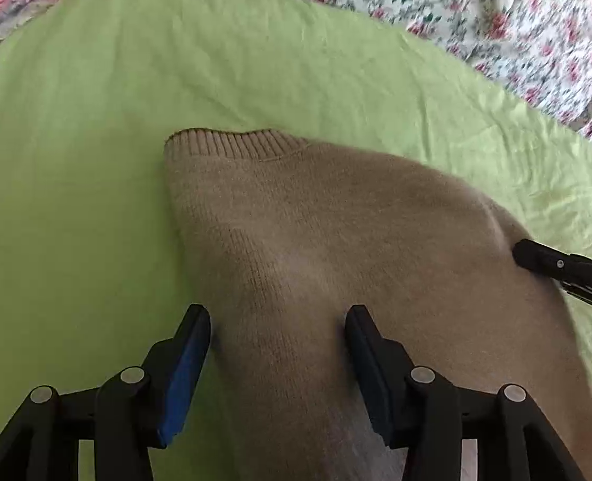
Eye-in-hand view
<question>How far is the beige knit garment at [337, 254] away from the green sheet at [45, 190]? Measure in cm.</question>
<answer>around 16.4 cm</answer>
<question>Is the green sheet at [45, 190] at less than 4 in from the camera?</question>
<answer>no</answer>
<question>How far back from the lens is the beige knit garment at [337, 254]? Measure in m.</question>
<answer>around 0.141 m</answer>
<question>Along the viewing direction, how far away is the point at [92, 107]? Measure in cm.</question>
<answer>around 17.9 cm</answer>
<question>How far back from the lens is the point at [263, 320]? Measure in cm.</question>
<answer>around 11.1 cm</answer>
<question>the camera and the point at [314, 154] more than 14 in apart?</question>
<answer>no</answer>
